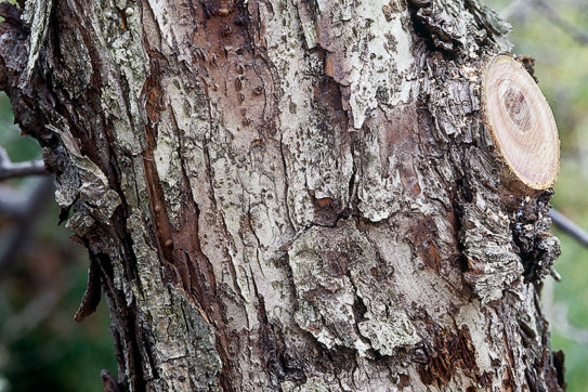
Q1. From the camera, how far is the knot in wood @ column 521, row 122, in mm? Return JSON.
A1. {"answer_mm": 464}

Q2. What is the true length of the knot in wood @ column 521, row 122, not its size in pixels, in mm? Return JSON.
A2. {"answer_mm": 63}

